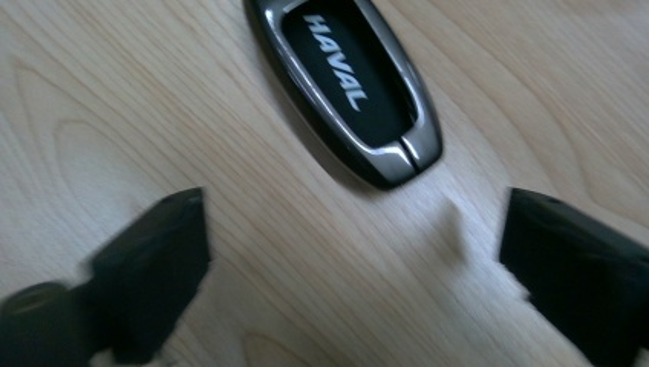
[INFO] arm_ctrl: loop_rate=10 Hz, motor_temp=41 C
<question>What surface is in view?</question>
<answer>A light wood-grain surface.</answer>
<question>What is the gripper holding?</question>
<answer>Nothing.</answer>
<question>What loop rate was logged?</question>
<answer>10 Hz</answer>
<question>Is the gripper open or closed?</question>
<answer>The gripper is open, with its jaws spread apart.</answer>
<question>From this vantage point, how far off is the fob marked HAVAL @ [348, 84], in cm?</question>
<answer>11 cm</answer>
